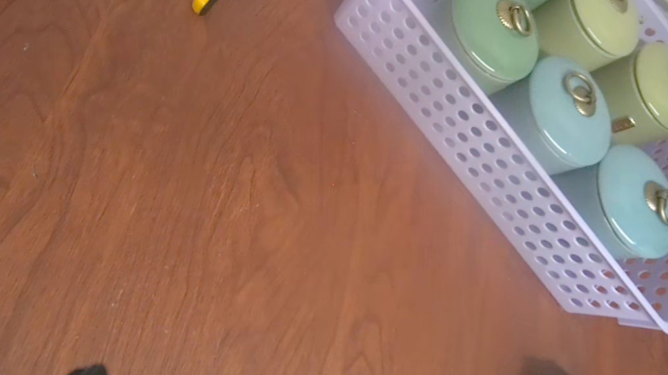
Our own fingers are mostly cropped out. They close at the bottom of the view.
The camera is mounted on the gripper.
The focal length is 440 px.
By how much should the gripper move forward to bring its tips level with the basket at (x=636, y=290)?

approx. 17.0 centimetres

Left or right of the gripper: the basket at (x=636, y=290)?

right

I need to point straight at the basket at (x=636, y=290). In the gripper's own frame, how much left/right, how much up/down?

right by 22.9 centimetres, then down by 15.5 centimetres

